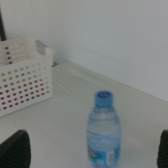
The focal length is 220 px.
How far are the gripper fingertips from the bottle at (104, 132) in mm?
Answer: Around 252 mm
